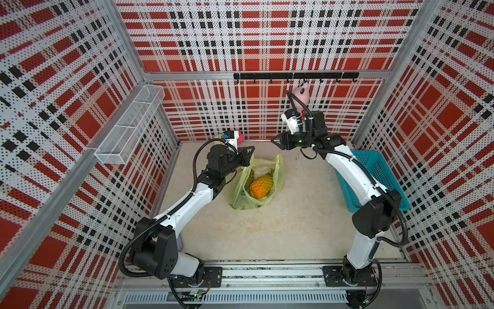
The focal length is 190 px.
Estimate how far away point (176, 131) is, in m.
1.215
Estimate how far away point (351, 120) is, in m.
1.160
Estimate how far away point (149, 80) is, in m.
0.928
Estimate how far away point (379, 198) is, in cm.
48.0
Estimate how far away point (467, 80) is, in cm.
60.0
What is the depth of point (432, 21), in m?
0.719
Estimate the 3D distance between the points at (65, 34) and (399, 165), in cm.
135.1
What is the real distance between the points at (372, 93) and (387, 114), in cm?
13.7
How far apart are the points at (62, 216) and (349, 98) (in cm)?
128.1
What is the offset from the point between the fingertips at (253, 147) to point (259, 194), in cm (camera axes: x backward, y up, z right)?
-12.1, -21.9, 2.6
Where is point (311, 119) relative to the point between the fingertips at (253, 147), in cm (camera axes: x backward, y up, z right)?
16.7, 8.1, 19.5
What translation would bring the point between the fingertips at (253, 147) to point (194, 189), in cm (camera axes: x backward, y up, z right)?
22.9, -14.2, -17.0
